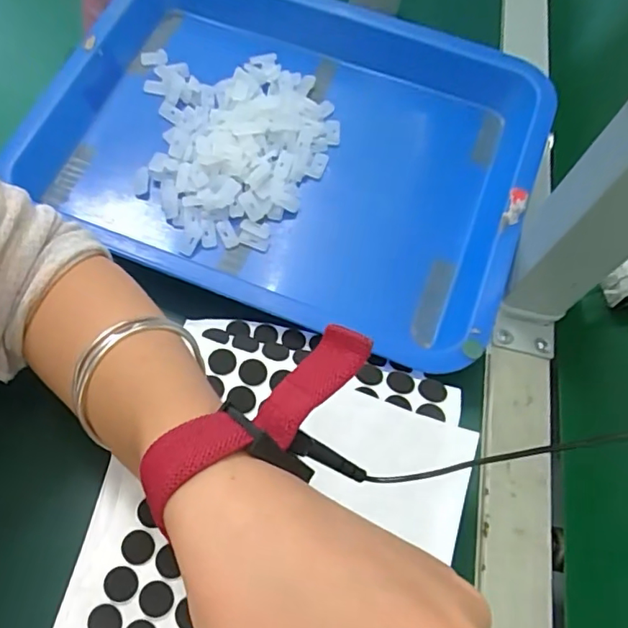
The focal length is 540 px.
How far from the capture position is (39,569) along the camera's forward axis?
253 millimetres

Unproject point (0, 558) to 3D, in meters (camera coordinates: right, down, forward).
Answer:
(-0.162, 0.126, 0.251)

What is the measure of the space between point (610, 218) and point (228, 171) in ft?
0.742

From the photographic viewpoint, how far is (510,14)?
1179 millimetres

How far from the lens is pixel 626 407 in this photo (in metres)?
0.658

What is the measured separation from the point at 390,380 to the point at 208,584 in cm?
17.9

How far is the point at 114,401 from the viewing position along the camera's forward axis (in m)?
0.202

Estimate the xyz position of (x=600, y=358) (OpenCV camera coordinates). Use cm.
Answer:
(31.0, 5.3, 64.4)

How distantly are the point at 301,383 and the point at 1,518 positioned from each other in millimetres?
200

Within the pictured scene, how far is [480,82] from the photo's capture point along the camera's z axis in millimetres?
442

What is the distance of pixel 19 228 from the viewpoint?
0.774 feet

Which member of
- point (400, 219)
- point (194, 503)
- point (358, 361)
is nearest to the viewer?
point (194, 503)

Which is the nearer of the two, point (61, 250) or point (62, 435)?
point (61, 250)

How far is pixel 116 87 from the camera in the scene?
0.415 metres

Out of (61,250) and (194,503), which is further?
(61,250)

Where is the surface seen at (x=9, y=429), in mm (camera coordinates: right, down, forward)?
(-164, 62, 269)

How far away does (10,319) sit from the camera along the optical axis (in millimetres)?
235

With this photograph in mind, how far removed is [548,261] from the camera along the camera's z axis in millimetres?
332

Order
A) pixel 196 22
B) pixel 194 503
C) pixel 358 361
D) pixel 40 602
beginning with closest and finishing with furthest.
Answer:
pixel 194 503, pixel 358 361, pixel 40 602, pixel 196 22

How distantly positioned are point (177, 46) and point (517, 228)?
0.951ft

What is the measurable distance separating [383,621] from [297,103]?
0.371 meters

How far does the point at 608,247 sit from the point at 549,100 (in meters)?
0.160

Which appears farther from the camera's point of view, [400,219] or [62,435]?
[400,219]
